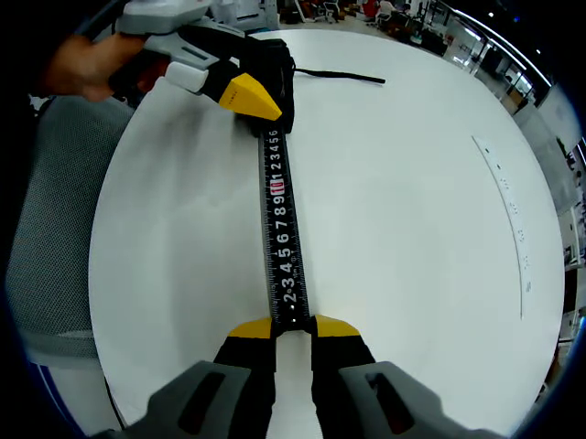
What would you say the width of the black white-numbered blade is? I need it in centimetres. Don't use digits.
two centimetres
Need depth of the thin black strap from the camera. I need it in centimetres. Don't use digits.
twenty-one centimetres
